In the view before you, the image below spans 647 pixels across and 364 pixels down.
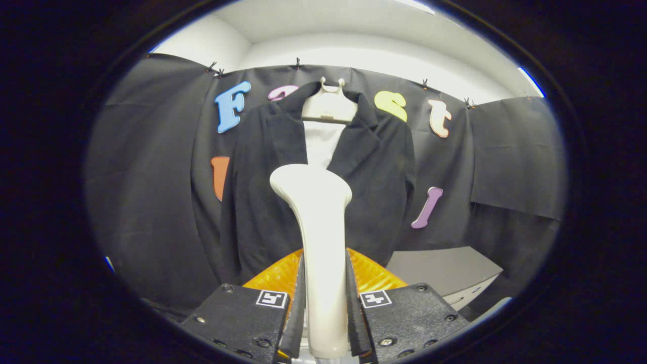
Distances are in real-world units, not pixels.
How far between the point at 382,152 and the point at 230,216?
1.247ft

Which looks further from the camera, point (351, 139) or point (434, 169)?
point (434, 169)

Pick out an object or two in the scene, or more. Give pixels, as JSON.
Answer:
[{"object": "pale hanger", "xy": [328, 108]}]

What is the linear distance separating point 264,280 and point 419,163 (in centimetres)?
88.5

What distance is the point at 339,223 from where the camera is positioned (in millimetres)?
142

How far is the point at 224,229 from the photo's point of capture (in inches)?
13.45

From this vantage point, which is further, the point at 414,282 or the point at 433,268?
the point at 433,268

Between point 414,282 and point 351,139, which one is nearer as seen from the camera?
point 351,139

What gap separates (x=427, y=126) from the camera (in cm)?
72.5

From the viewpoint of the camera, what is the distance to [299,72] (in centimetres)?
71.8

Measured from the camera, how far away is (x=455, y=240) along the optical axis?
826mm

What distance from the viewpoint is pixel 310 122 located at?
12.62 inches

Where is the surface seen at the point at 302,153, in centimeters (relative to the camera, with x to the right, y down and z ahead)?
(-4.9, -7.8, 30.9)

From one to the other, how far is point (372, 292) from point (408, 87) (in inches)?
42.54

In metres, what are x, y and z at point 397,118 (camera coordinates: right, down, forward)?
(0.167, -0.194, 0.341)

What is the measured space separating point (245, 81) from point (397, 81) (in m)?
0.894

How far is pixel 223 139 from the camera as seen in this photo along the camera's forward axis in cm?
74.0

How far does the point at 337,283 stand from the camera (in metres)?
0.102
